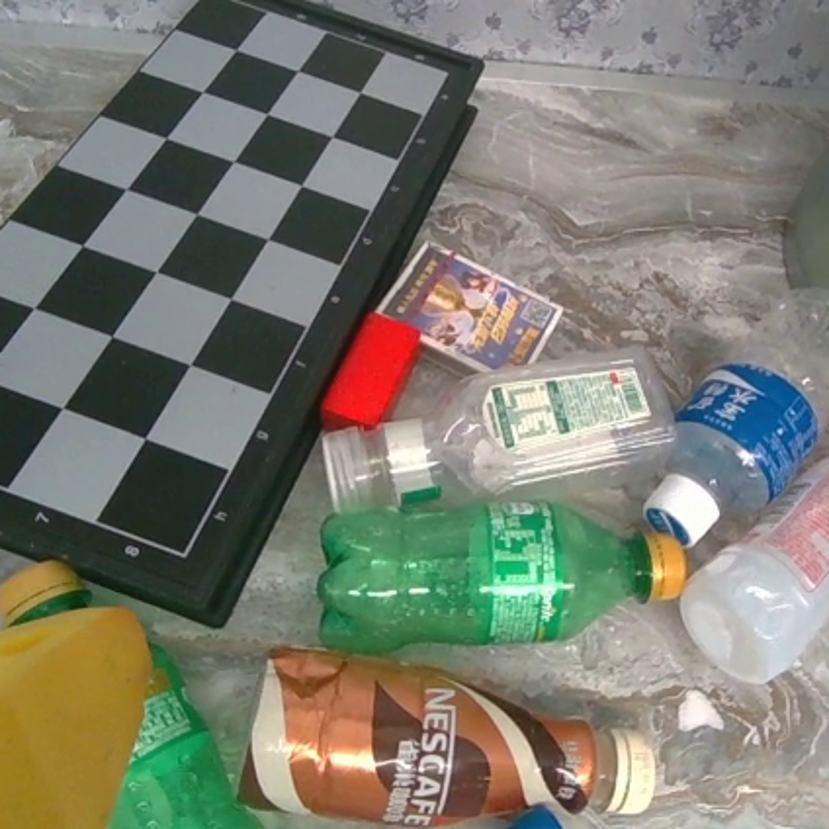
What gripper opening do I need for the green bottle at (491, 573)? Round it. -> 6 centimetres
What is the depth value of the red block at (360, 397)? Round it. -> 37 centimetres
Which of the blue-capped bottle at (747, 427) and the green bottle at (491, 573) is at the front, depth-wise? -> The green bottle
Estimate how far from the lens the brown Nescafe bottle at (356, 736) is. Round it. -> 28 centimetres
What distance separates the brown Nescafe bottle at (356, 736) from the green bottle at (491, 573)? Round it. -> 8 centimetres
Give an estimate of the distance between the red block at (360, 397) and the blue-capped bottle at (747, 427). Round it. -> 19 centimetres
